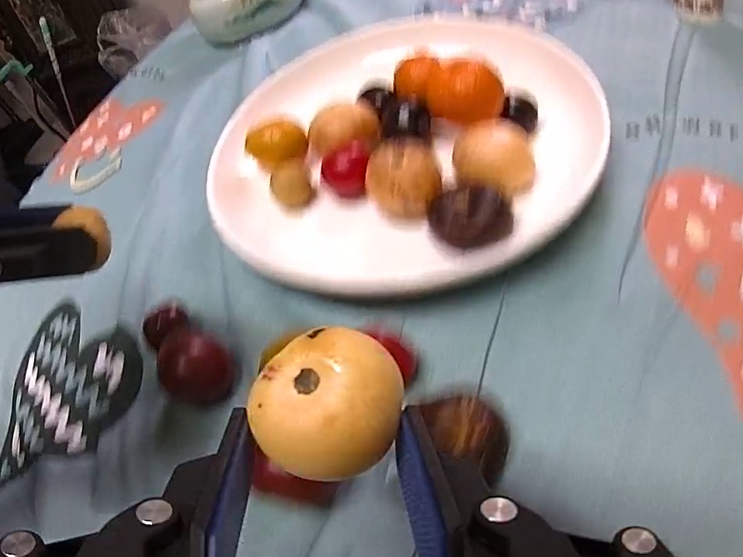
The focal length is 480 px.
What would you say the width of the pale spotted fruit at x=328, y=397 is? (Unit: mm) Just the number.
37
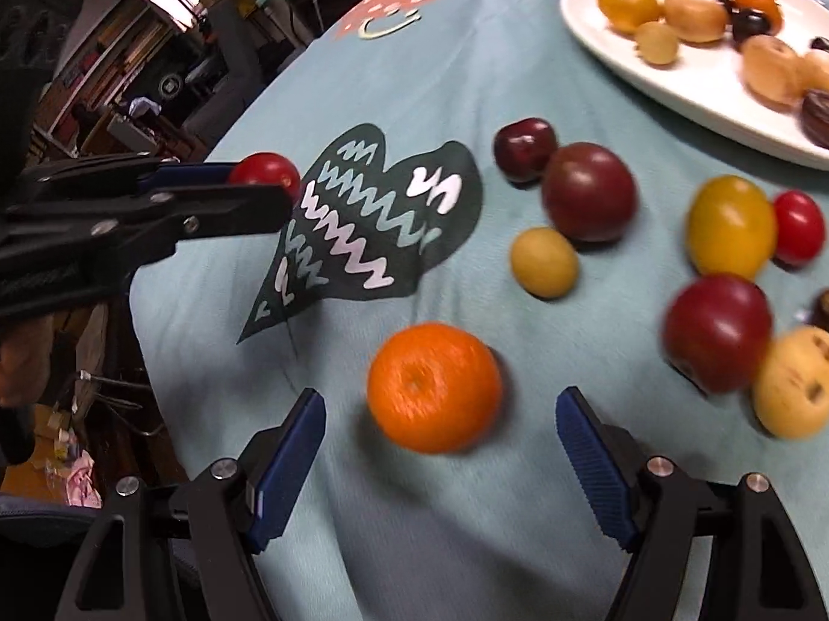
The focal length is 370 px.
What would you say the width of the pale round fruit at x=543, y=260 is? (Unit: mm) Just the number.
28
